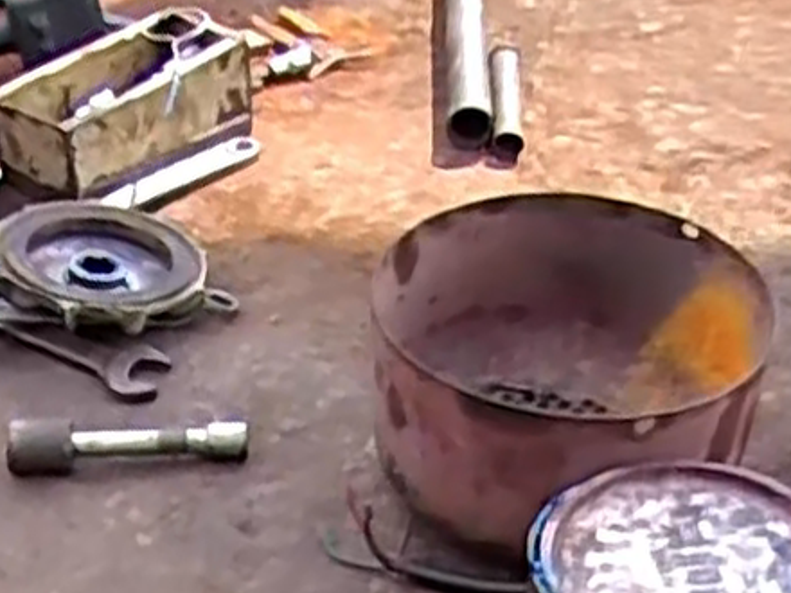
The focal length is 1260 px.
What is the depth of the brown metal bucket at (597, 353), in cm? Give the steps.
Endpoints: (373, 373), (764, 373)
Actual span ~ 21.8 cm
Span in the image = 764 - 373 = 391 px
Depth = focal length * actual span / span in the image = 1260 * 21.8 / 391 = 70.3 cm
